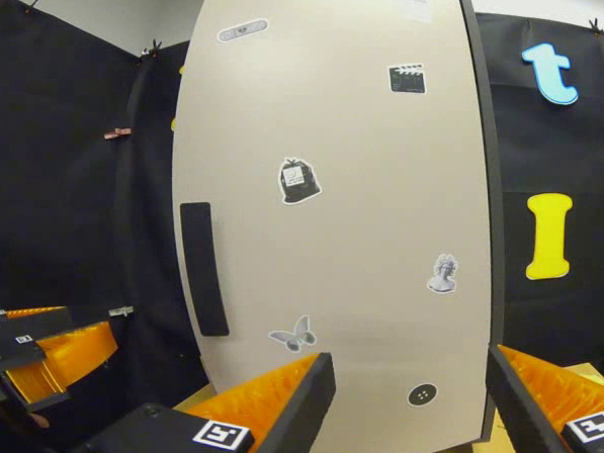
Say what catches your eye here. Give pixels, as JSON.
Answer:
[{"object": "door", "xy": [346, 220]}]

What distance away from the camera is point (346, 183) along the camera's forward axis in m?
0.092

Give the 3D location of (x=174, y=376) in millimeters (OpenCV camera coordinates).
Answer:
(-215, 255, 424)

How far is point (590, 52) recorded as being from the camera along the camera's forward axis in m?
0.186

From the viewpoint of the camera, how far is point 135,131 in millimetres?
389

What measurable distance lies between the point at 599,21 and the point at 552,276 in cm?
37.0

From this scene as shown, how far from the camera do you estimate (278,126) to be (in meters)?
0.091

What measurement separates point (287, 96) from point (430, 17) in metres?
0.062

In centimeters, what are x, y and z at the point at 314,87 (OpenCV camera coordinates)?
(0.1, -4.7, 9.0)

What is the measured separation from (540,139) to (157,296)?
0.491m

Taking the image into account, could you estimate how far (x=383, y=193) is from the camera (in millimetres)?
92

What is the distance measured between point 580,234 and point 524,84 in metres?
0.168

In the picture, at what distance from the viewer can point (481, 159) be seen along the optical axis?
8.9 cm

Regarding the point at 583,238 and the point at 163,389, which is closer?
the point at 583,238

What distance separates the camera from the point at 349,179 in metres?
0.092

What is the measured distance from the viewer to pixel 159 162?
1.273 feet

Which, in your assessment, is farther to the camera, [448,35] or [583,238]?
[583,238]

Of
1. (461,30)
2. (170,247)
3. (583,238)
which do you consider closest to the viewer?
(461,30)
